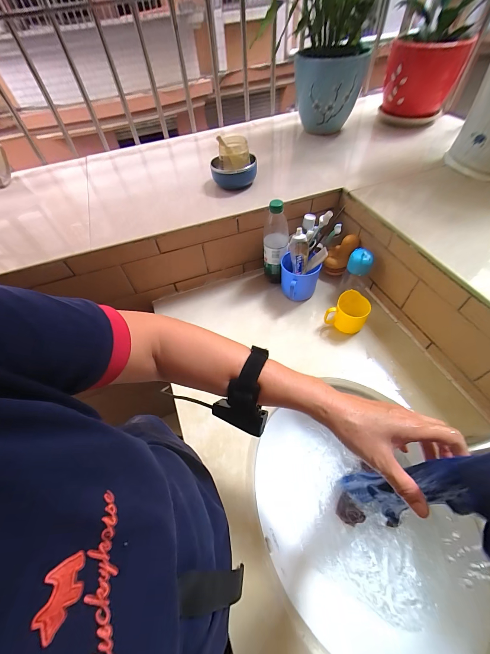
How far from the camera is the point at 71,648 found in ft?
0.501

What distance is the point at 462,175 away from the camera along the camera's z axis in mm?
609

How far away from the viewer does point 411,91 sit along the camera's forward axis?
2.438 feet

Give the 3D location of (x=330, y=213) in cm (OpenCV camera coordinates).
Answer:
(19.1, -25.3, 59.1)

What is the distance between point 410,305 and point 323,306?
0.183 m

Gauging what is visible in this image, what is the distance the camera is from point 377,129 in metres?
0.829

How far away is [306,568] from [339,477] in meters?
0.178

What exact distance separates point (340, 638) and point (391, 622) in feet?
0.291

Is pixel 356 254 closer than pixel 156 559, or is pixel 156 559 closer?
pixel 156 559

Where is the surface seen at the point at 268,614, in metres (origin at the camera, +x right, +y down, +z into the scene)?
(0.033, 0.398, 0.366)

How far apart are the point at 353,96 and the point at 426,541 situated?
3.530 feet

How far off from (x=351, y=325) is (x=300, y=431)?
0.271 m

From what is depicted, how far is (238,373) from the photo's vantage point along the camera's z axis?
302mm

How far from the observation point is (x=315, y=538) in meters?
0.517

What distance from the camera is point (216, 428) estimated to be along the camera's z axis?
523 mm

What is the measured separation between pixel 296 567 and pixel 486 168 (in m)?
0.909

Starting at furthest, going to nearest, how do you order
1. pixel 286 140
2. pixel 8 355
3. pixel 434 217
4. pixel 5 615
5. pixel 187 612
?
1. pixel 286 140
2. pixel 434 217
3. pixel 187 612
4. pixel 8 355
5. pixel 5 615

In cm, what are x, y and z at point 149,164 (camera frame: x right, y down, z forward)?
(-29.6, -50.1, 81.7)

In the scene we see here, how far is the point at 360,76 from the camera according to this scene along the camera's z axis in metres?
0.693

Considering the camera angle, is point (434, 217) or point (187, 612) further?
point (434, 217)

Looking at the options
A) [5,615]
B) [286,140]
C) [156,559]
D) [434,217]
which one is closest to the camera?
[5,615]

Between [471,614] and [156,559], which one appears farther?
[471,614]

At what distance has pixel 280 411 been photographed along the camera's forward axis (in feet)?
1.923
